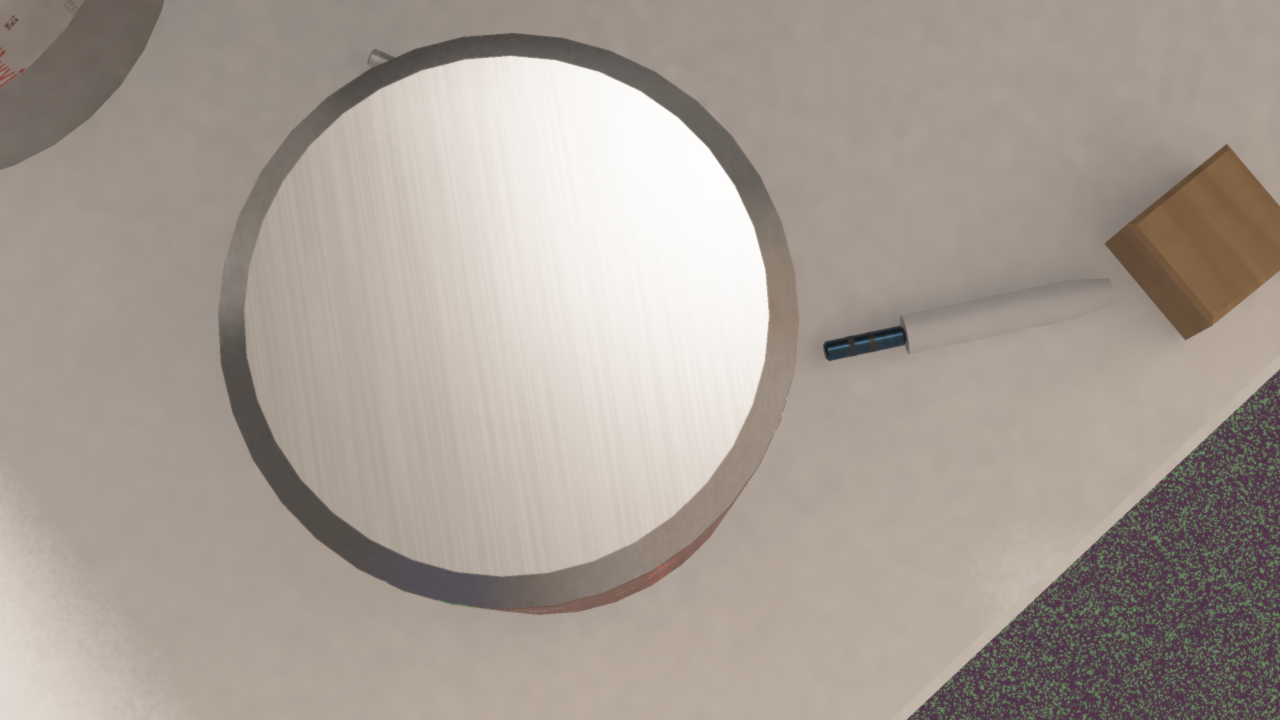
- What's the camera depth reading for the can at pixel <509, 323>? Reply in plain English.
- It's roughly 11.9 inches from the lens.
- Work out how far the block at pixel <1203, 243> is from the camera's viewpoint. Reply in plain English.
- Approximately 15.4 inches.
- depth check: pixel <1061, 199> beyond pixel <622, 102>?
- yes
